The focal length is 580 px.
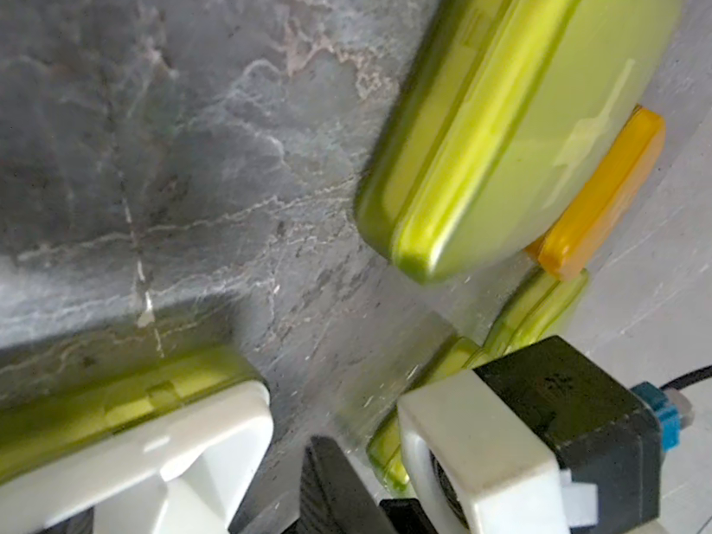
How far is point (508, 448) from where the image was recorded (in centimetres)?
14.5

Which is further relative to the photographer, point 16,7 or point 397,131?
point 397,131

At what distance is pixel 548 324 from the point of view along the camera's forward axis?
14.22 inches

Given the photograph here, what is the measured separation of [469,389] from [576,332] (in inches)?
24.77

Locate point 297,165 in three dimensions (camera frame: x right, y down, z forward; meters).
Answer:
(-0.010, -0.017, 0.102)

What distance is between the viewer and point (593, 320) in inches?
29.31

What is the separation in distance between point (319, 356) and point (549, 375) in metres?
0.054

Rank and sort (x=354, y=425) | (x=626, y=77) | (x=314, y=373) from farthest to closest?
(x=354, y=425), (x=314, y=373), (x=626, y=77)

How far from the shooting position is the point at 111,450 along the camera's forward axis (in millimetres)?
82

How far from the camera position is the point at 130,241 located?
0.078 m

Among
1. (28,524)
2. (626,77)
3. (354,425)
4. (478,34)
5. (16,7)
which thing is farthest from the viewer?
(354,425)

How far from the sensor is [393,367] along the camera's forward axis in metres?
0.241

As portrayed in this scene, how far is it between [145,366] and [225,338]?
2.2cm

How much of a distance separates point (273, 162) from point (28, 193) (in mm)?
44

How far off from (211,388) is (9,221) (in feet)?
0.173

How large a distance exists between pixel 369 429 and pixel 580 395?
12.6 centimetres

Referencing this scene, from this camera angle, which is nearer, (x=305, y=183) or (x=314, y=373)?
(x=305, y=183)

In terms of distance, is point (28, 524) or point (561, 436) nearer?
point (28, 524)

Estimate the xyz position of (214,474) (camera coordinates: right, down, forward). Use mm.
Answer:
(-27, 35, 112)

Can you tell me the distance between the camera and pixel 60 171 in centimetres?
6.0

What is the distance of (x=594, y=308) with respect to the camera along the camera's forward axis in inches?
29.28

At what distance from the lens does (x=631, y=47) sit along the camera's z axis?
0.135 metres

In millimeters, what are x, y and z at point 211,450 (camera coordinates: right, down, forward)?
(-26, 30, 107)
